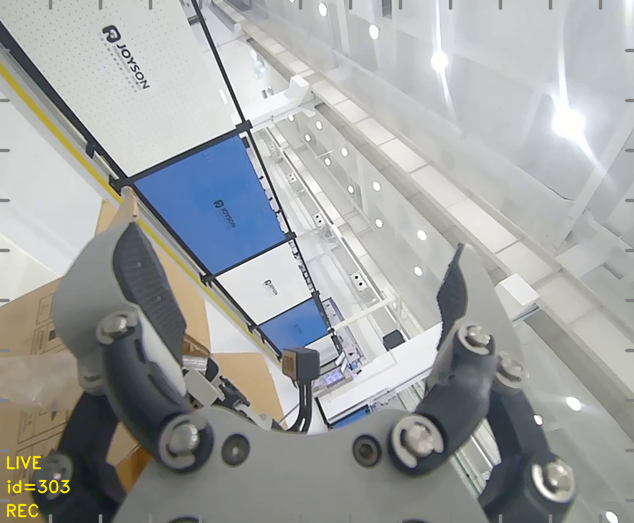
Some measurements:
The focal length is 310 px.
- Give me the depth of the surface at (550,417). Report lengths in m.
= 5.46
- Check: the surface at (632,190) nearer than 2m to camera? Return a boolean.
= false
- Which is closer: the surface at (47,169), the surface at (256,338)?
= surface at (47,169)
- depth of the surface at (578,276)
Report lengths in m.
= 4.43
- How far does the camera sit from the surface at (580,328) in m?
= 4.39
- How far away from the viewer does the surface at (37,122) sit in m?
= 1.62
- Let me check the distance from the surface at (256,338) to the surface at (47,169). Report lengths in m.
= 3.60
